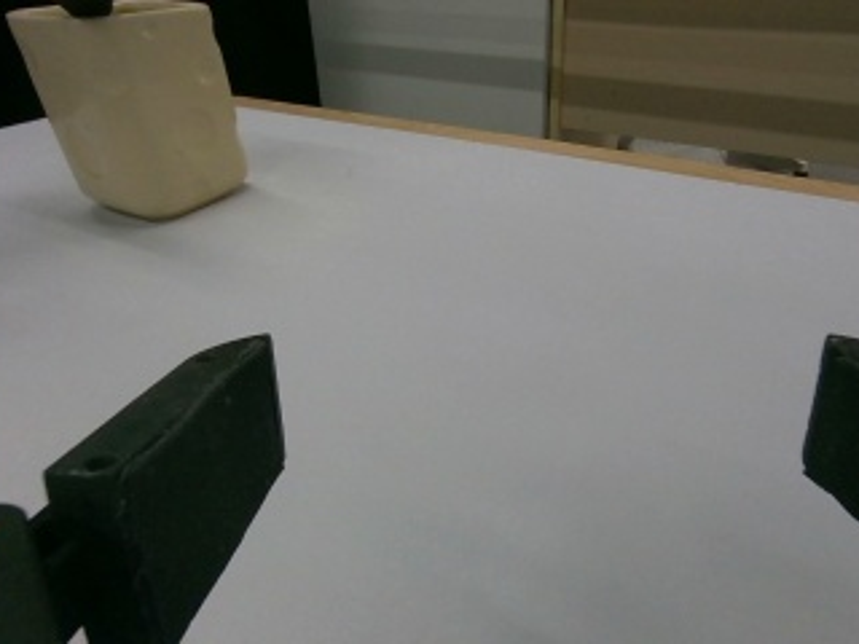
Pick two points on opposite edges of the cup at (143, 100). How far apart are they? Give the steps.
Physical size: about 10.0 cm
Opposite edges: (53, 125), (226, 78)
Apparent size = sqrt((226 - 53)^2 + (125 - 78)^2) = 179 px
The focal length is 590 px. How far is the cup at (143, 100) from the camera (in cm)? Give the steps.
Distance from the camera = focal length * physical size / apparent size = 590 * 10.0 / 179 = 33.0 cm
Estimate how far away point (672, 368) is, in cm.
22.7
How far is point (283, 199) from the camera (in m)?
0.377
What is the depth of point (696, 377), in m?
0.223
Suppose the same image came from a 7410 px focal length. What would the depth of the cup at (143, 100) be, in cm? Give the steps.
Distance from the camera = focal length * physical size / apparent size = 7410 * 10.0 / 179 = 414.0 cm
